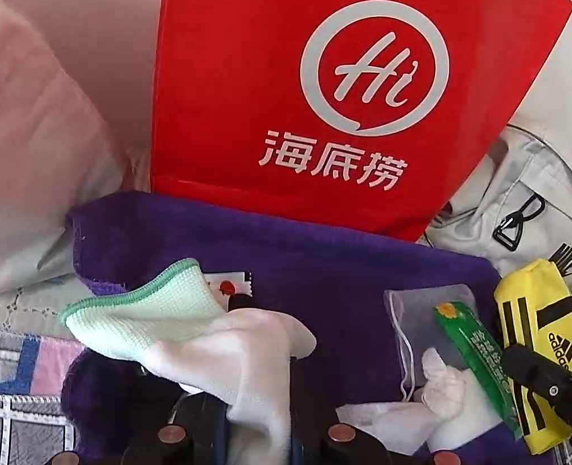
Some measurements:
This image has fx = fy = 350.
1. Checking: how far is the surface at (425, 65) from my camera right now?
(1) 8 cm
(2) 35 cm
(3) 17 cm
(3)
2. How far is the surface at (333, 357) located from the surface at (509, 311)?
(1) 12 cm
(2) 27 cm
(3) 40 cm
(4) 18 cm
(1)
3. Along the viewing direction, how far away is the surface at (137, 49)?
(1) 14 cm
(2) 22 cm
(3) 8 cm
(2)
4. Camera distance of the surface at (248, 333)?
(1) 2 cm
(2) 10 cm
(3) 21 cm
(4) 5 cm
(2)
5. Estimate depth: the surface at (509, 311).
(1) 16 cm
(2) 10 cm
(1)
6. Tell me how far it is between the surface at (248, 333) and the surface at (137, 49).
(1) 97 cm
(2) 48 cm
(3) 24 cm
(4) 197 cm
(3)
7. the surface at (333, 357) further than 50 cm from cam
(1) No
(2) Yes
(1)
